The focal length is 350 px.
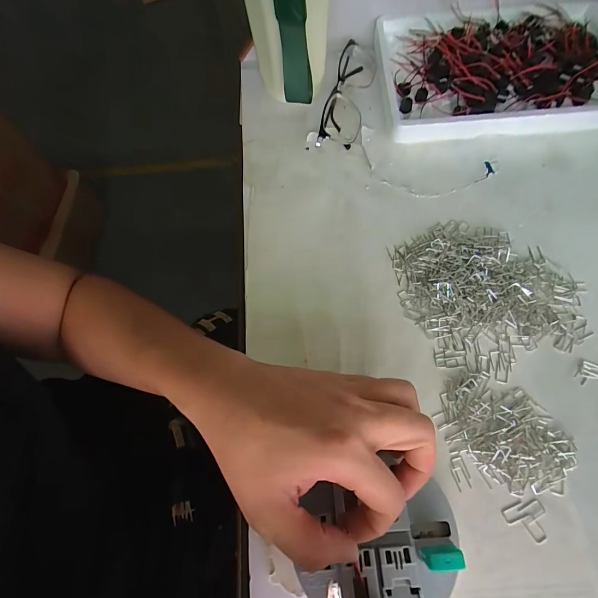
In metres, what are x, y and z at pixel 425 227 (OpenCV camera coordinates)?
(0.116, -0.066, 0.320)

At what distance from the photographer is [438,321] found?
283 mm

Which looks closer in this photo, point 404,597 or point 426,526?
point 404,597

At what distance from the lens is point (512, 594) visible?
21.5 cm

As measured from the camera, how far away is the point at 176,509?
1.125 feet

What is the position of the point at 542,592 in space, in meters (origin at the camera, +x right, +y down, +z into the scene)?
(0.149, 0.180, 0.215)

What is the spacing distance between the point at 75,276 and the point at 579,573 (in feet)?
1.425

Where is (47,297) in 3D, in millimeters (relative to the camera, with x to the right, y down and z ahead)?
(-205, -2, 284)

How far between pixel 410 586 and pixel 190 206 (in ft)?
4.169

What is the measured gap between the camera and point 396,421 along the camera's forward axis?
0.659ft

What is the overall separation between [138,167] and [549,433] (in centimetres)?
136.2

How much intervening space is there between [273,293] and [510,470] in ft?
0.707

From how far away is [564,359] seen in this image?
0.268 meters

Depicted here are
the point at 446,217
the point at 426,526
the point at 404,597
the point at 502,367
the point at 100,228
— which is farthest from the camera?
the point at 100,228

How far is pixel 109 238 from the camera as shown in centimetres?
131.0

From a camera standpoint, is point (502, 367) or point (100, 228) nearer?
point (502, 367)

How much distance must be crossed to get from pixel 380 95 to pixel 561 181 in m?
0.199

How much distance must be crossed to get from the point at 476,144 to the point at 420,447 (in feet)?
0.979

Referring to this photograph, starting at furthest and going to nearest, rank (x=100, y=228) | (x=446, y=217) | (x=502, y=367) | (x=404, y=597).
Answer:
(x=100, y=228), (x=446, y=217), (x=502, y=367), (x=404, y=597)

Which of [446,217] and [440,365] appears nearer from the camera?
[440,365]

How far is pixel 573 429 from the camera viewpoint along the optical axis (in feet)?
0.812

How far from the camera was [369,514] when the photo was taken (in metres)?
0.190

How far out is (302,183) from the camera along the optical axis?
1.160ft
